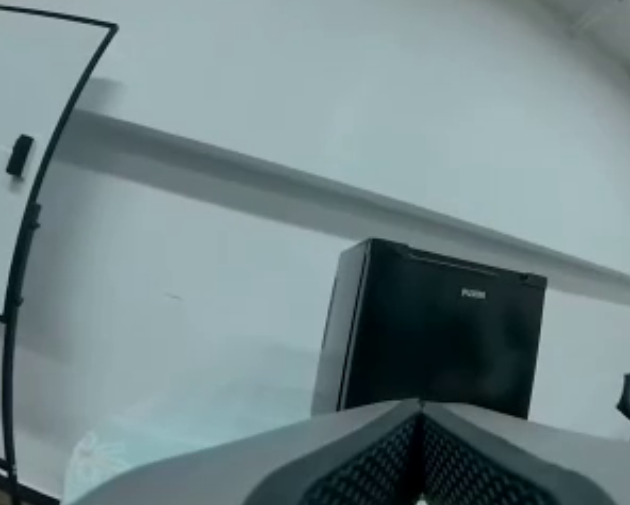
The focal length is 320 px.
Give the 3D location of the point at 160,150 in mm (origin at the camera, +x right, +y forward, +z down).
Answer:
(-568, 1158, -353)

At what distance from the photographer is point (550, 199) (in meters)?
1.166

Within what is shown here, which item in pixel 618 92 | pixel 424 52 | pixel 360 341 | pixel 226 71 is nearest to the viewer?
pixel 360 341

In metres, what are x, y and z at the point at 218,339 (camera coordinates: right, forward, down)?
(-0.336, 1.130, 0.293)

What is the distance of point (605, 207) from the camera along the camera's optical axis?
47.67 inches

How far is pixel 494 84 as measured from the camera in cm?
118.7

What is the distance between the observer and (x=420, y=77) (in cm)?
114.2

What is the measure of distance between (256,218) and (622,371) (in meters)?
2.154

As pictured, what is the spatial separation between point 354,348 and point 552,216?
1.202m

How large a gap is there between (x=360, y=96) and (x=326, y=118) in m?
0.160

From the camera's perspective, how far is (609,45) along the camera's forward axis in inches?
51.30

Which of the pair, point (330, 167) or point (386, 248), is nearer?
point (386, 248)

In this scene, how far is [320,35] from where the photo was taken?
43.61 inches

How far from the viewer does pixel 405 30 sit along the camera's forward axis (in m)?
1.154

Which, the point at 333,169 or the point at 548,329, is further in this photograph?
the point at 548,329

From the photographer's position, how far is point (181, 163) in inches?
46.00

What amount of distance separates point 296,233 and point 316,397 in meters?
0.586

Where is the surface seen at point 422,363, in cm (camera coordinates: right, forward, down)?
(18.0, 53.2, 20.0)

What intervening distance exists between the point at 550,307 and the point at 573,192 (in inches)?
23.39

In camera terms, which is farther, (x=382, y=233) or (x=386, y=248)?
(x=382, y=233)

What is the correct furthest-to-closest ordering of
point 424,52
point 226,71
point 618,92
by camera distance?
point 618,92
point 424,52
point 226,71

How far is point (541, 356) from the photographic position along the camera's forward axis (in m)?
1.225

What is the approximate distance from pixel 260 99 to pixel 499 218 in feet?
3.262
